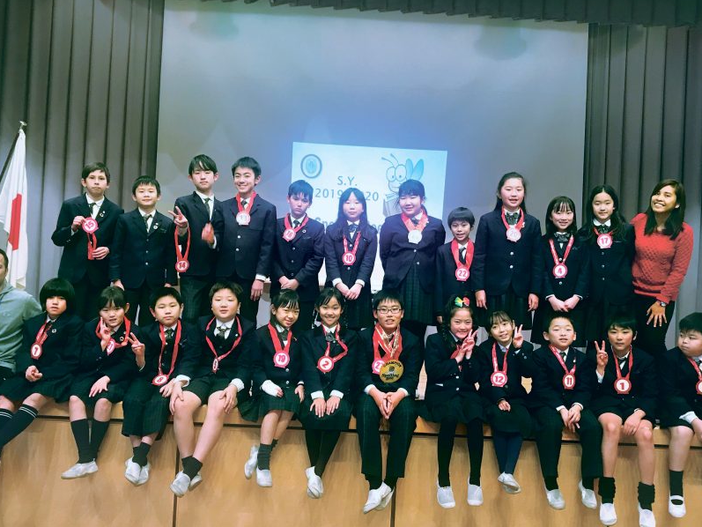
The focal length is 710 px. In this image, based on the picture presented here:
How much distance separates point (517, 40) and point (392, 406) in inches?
200

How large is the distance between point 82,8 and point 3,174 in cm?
195

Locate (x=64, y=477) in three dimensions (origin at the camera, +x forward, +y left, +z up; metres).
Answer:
(3.17, 1.28, -0.95)

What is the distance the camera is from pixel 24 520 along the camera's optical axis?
3.26 meters

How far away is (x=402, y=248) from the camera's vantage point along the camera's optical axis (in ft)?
13.5

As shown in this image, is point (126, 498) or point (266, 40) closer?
point (126, 498)

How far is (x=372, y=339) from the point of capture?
3.56 m

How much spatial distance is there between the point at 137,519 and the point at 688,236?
3169 mm

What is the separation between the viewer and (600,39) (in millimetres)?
7451

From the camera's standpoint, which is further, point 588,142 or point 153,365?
point 588,142

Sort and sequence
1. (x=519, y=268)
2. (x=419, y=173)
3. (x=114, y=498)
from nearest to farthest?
(x=114, y=498)
(x=519, y=268)
(x=419, y=173)

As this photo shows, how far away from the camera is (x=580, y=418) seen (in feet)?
11.0

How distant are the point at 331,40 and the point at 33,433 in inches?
197

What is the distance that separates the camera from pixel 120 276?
13.3ft

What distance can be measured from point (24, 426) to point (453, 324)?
2078 mm

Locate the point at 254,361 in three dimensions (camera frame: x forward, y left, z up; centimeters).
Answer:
(354, 48, -49)

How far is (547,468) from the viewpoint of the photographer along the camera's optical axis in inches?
128

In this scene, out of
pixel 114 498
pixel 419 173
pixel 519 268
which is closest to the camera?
pixel 114 498

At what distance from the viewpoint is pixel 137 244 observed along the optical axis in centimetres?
404

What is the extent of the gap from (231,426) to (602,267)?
7.03ft

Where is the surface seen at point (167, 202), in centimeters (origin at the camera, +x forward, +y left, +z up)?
(700, 178, 59)

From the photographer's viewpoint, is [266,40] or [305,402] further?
[266,40]

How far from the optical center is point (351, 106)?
708cm
